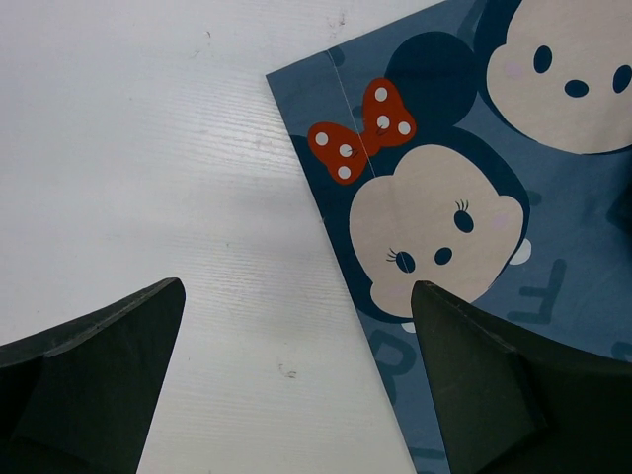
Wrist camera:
[request] Find the depth of point 246,38.
[reply] 10.8 in.
[request] Tell me the distance from the viewpoint to point 606,35.
[reply] 10.9 in.
[request] What is the Euclidean distance between point 323,122 and point 143,309?
[reply] 8.2 in.
